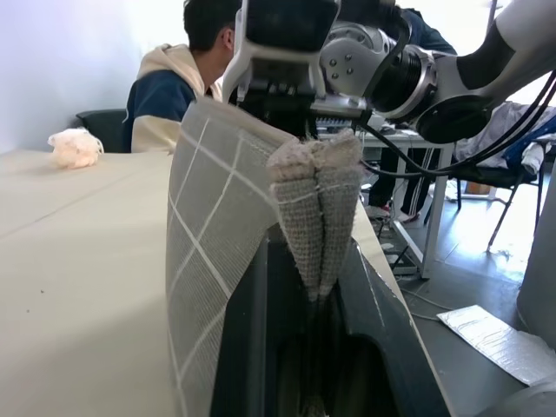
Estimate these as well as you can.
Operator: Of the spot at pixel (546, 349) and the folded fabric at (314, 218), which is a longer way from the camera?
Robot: The spot at pixel (546, 349).
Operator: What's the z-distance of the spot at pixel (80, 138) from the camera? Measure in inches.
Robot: 24 in.
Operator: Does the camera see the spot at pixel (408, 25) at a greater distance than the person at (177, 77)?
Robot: No.
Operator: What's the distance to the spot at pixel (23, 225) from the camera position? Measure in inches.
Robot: 15 in.
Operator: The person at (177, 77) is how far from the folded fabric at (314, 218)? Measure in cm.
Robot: 93 cm.
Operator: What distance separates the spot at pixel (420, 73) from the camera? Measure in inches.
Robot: 12 in.
